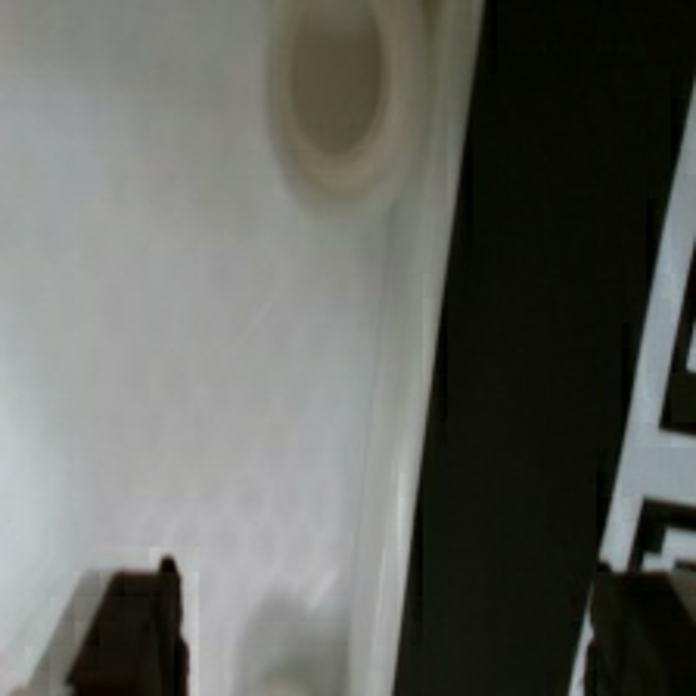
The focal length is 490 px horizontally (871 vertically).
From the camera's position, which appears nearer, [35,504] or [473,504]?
[35,504]

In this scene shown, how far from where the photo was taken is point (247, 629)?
5.68 inches

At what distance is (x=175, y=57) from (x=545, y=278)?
10.3cm

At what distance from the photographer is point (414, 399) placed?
0.459 feet

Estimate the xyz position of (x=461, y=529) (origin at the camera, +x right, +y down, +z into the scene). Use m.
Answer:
(0.033, 0.032, 0.151)

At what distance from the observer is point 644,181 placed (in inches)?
5.44

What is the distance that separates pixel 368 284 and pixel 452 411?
34 mm

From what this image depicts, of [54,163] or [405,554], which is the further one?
[405,554]

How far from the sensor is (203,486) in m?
0.135

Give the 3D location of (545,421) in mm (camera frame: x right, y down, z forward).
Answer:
(58, 13, 148)

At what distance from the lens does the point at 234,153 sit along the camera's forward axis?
0.121 meters

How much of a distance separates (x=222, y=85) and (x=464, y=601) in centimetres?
11.1

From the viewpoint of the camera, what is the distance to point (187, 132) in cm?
11.8

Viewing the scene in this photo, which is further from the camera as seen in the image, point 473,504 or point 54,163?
point 473,504

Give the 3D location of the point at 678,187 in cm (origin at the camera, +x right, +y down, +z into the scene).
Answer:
(9.3, -2.5, 14.0)

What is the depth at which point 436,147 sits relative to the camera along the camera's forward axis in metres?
0.128

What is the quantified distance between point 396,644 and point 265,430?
0.192ft

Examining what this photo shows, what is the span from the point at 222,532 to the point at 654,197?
0.437ft

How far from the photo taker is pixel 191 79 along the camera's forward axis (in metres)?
0.116

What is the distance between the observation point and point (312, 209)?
0.414ft
